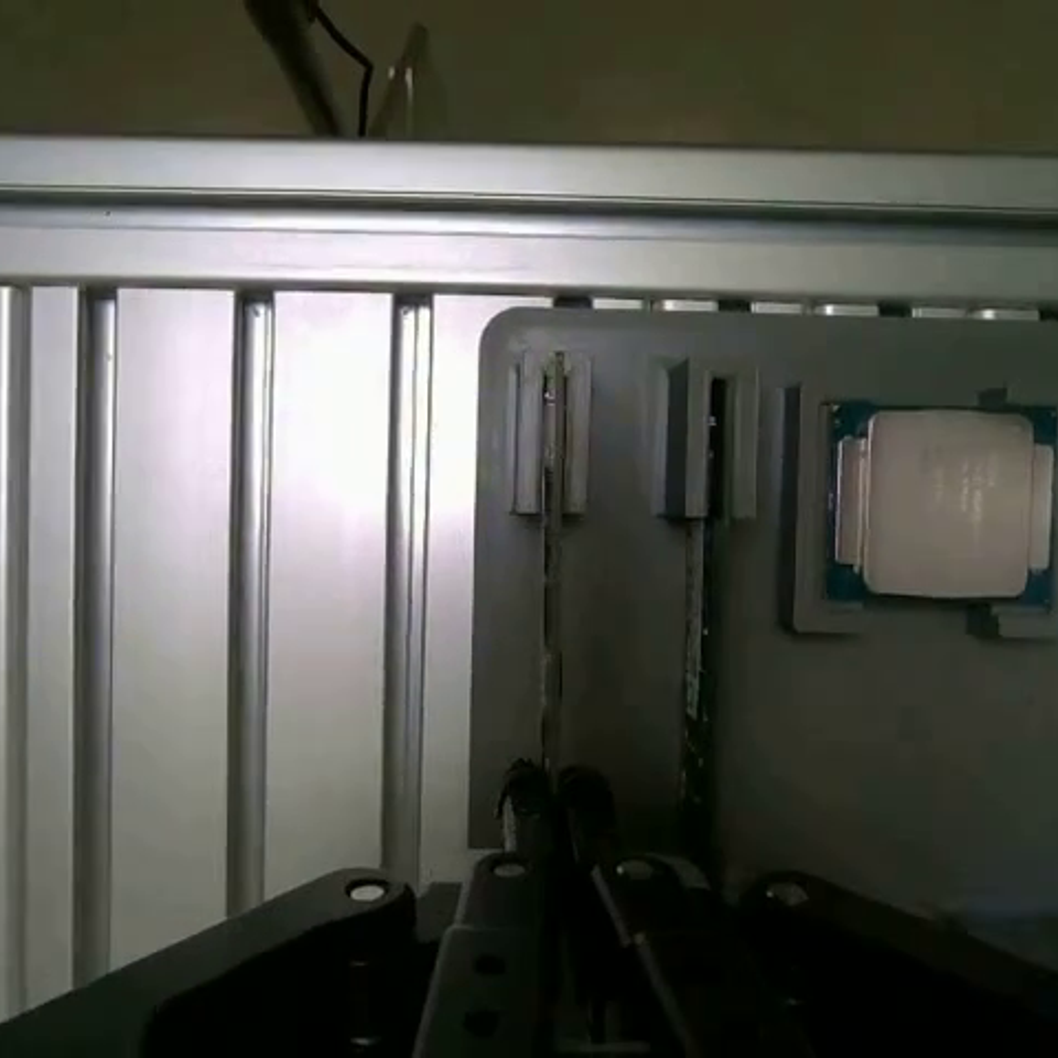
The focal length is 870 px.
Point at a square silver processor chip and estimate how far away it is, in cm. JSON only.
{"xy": [942, 503], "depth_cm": 19.3}
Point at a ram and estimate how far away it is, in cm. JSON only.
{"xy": [552, 640], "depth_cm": 20.3}
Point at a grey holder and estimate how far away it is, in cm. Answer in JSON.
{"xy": [629, 730], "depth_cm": 20.7}
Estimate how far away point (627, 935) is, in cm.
9.2
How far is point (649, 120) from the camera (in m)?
1.074
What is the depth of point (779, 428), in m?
0.203
